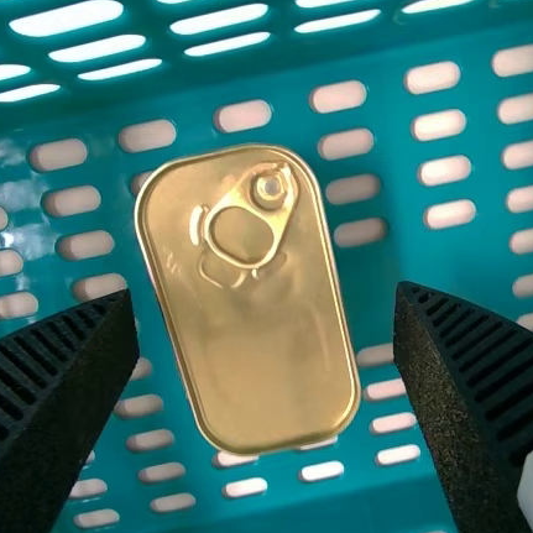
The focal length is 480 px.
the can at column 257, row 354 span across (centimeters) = 5.7
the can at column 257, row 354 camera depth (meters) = 0.159
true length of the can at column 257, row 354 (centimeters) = 10.1
